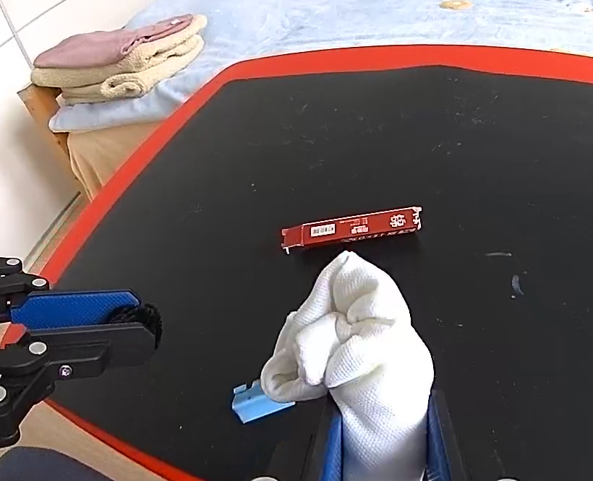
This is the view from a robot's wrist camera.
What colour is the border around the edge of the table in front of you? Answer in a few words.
Bright red

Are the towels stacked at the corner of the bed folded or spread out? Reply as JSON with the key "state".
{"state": "folded"}

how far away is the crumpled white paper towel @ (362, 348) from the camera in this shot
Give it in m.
0.101 m

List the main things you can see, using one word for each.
table, box, cloth, bed, towels, gripper

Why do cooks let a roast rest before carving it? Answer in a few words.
To keep the juices in

